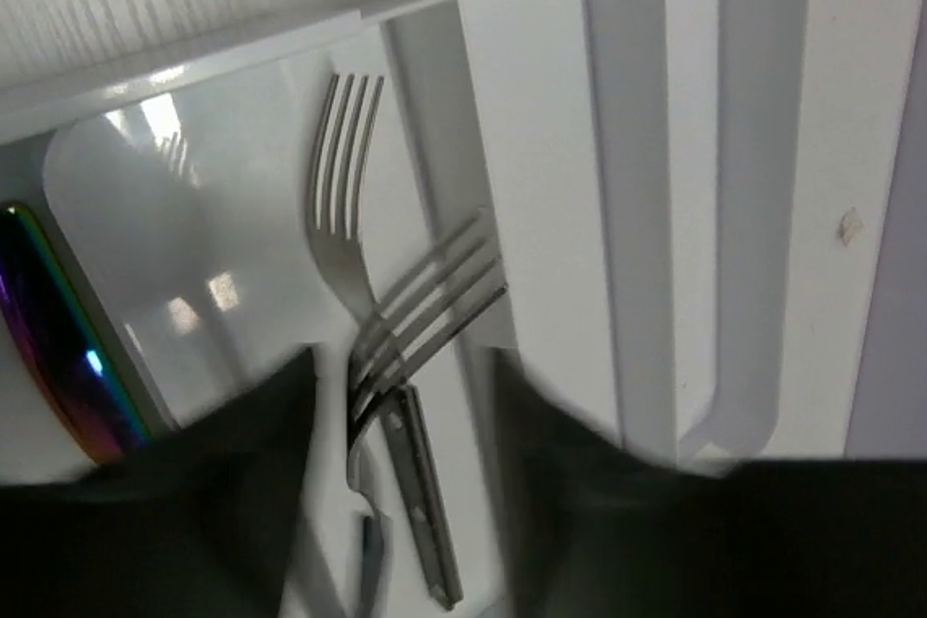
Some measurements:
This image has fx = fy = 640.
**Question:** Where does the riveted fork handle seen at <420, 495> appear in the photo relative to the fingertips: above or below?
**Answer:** In the photo, the riveted fork handle seen at <420, 495> is below the fingertips.

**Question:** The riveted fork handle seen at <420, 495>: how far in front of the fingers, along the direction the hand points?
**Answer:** The forward distance from the fingertips along the gripper's axis to the riveted fork handle seen at <420, 495> is 0.4 inches.

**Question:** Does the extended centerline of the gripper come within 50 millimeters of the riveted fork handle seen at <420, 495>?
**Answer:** No

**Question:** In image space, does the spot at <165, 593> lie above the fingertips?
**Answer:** No.

